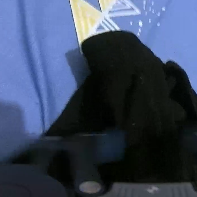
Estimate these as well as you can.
The black pants located at (135, 86) lie at a distance from the spot at (7, 46) of about 0.113m.
In camera coordinates, the black pants located at (135, 86) have a depth of 0.143m.
The spot at (7, 46) is at a depth of 0.166m.
The camera's distance to the spot at (104, 68) comes out to 0.157m.
The scene depth at the spot at (36, 99) is 0.166m.
The distance from the camera to the spot at (8, 147) is 0.151m.
The estimated depth of the spot at (90, 62) from the camera is 0.171m.
The scene depth at the spot at (116, 35) is 0.171m.
